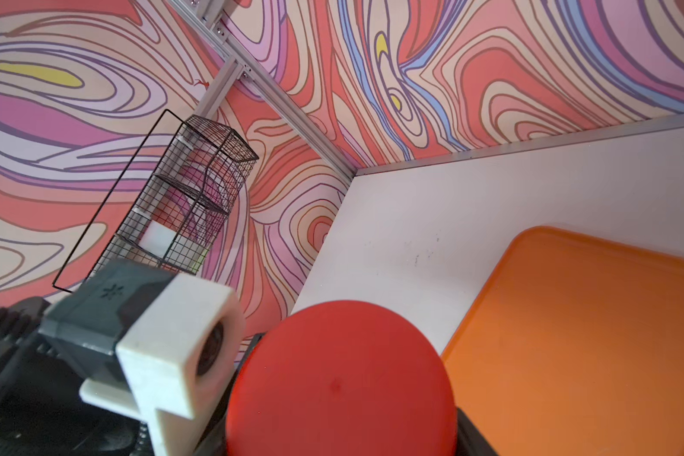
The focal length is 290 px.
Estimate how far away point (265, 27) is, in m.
0.58
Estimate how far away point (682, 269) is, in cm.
29.4
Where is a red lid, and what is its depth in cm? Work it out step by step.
Location: (342, 403)
Edges: (228, 409), (456, 409)
Size in the image = 456 - 228 = 228 px
True size: about 5.7 cm
Distance from the camera = focal length * true size / size in the image = 290 * 5.7 / 228 = 7.2 cm
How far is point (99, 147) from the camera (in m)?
0.53
